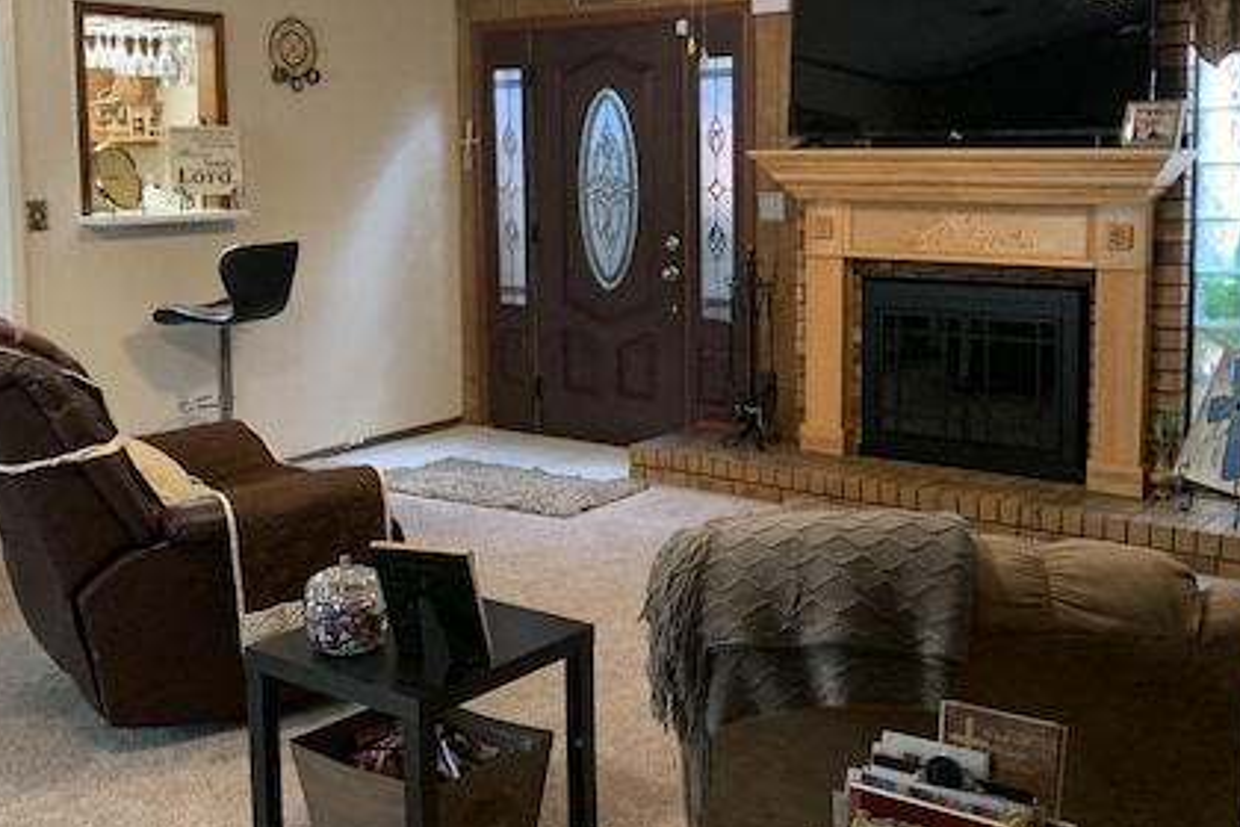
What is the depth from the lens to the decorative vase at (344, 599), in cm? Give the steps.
Opposite edges: (344, 554), (344, 657)
Physical span across the view: about 20.3 cm
Span in the image = 657 - 554 = 103 px
Focal length: about 1420 px
Depth = focal length * physical span / span in the image = 1420 * 20.3 / 103 = 279.9 cm
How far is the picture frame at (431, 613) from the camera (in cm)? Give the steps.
Opposite edges: (403, 541), (437, 684)
Physical span across the view: about 28.1 cm
Span in the image = sqrt((437 - 403)^2 + (684 - 541)^2) = 147 px
Depth = focal length * physical span / span in the image = 1420 * 28.1 / 147 = 271.4 cm
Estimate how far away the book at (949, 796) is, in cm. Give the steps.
Opposite edges: (845, 776), (1034, 813)
Physical span across the view: about 23.7 cm
Span in the image = sqrt((1034 - 845)^2 + (813 - 776)^2) = 193 px
Depth = focal length * physical span / span in the image = 1420 * 23.7 / 193 = 174.4 cm
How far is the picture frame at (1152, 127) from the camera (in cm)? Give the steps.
Opposite edges: (1121, 124), (1184, 124)
Physical span across the view: about 21.8 cm
Span in the image = 1184 - 1121 = 63 px
Depth = focal length * physical span / span in the image = 1420 * 21.8 / 63 = 491.4 cm
